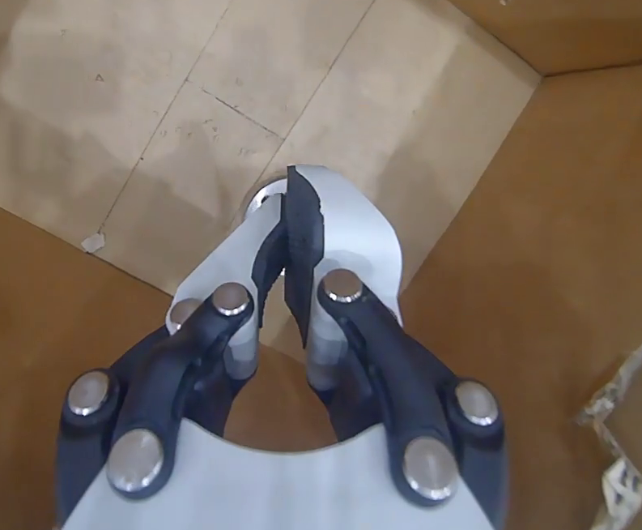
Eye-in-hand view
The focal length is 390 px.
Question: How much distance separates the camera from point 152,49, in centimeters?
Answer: About 17.8 centimeters

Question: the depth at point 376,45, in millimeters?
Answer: About 201 millimeters

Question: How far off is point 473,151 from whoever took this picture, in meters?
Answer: About 0.233 meters

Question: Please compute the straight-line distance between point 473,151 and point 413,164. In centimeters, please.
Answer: About 3.9 centimeters

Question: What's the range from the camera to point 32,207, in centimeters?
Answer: About 19.4 centimeters

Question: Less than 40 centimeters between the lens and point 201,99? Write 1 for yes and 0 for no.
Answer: 1

